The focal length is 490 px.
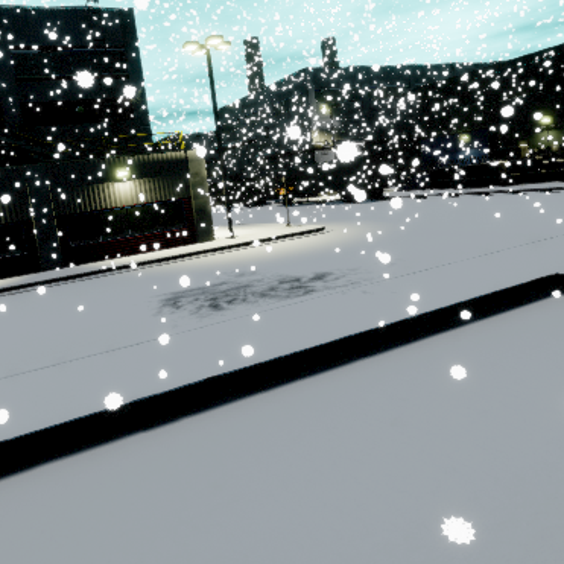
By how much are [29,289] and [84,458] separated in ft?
45.9

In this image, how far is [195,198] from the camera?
24928 mm

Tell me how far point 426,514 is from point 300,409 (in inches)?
96.8

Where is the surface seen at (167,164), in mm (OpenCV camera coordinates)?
(-5974, -6077, 24104)

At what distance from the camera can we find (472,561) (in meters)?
4.32

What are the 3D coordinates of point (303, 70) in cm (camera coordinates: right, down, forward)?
(212, -2468, 5598)

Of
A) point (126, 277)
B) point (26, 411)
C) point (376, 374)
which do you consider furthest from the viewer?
point (126, 277)

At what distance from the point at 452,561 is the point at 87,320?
34.4ft

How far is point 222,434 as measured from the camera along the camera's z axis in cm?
652

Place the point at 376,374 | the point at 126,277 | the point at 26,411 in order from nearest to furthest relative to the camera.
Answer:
the point at 26,411 → the point at 376,374 → the point at 126,277

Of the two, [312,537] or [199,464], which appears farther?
[199,464]

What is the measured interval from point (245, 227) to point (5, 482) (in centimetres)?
2610

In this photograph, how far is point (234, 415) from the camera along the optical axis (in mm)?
7016

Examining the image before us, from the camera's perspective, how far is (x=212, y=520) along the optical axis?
4.87 metres

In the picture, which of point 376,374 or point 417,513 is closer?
point 417,513

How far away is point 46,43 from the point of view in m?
27.0

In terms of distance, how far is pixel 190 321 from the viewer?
37.1ft

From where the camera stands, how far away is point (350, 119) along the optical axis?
60.1 meters

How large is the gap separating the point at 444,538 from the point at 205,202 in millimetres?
22376

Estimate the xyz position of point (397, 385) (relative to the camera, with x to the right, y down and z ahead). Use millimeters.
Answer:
(1614, 1485, 7620)

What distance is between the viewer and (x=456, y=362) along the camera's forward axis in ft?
27.2

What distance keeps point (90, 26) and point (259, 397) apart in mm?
29786

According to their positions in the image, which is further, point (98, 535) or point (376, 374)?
point (376, 374)
